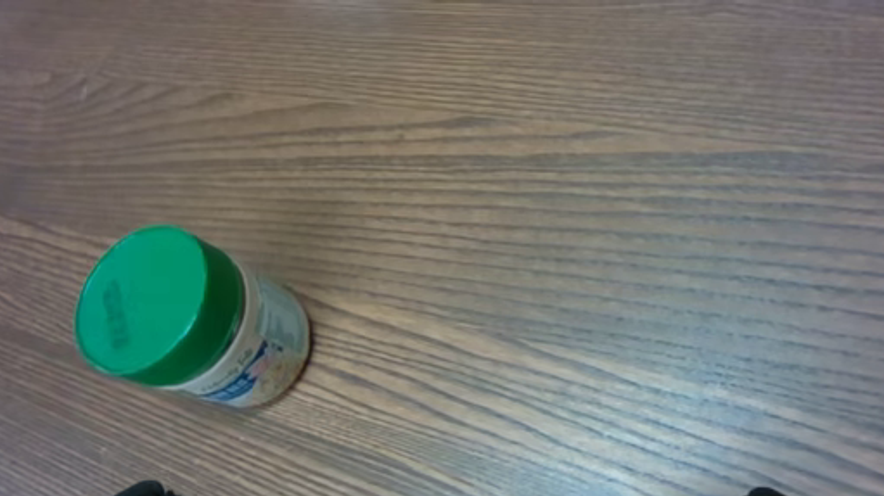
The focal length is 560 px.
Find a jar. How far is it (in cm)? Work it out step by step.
Position in the image: (191, 329)
Edges: (175, 389), (216, 249)
Span in pixels = sqrt((216 - 175)^2 + (389 - 249)^2) = 146 px
Real span: about 6.0 cm
Distance from the camera = focal length * real span / span in pixels = 560 * 6.0 / 146 = 23.0 cm
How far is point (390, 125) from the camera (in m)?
0.334
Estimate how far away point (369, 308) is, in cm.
29.7
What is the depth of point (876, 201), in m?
0.246
